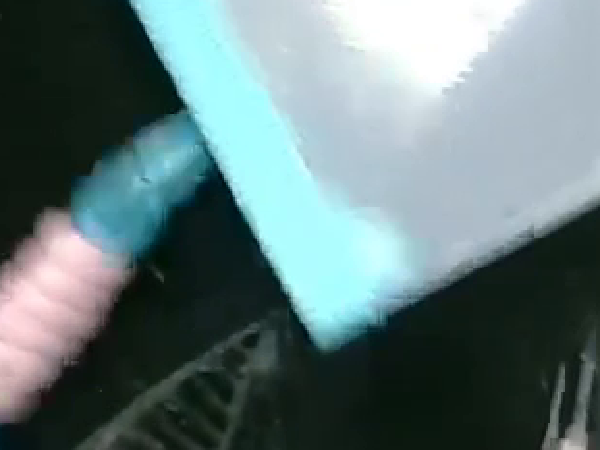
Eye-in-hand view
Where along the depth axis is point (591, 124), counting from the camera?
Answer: 14.5 centimetres
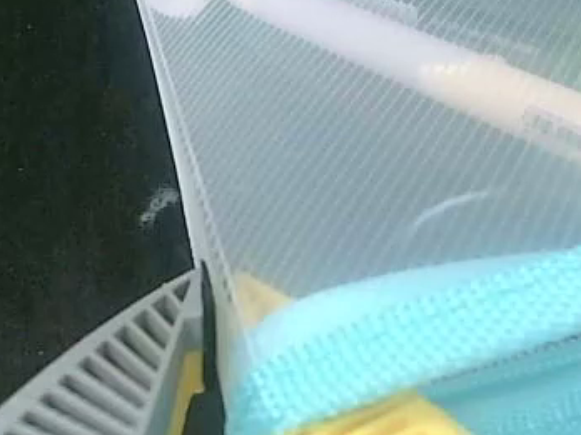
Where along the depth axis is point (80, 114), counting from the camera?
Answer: 26.4 centimetres
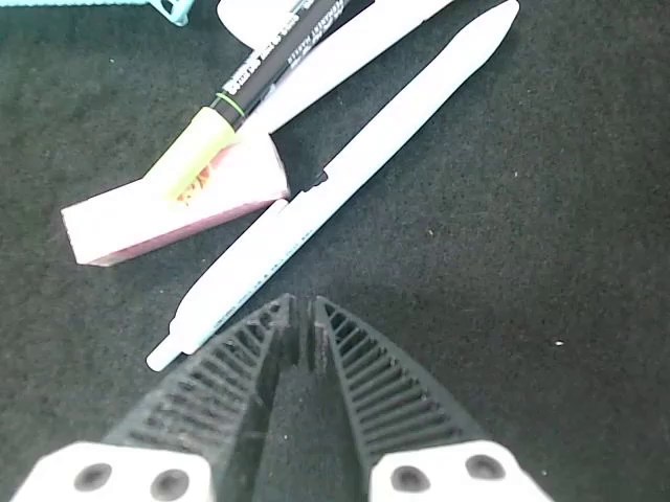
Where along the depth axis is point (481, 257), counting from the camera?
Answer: 13.7 centimetres
